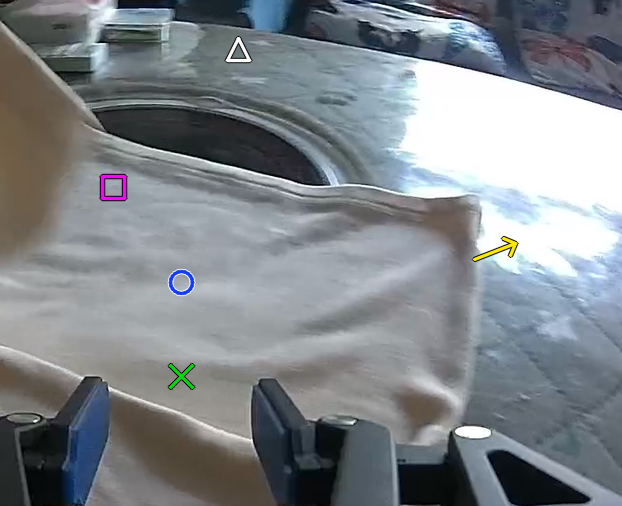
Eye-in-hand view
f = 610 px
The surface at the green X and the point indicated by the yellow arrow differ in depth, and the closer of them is the surface at the green X.
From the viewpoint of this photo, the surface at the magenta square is 34.6 centimetres away.
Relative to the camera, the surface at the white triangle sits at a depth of 58.2 centimetres.
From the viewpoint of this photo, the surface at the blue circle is 28.4 centimetres away.
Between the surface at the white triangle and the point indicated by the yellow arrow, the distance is 35.6 centimetres.
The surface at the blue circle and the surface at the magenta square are 9.8 centimetres apart.
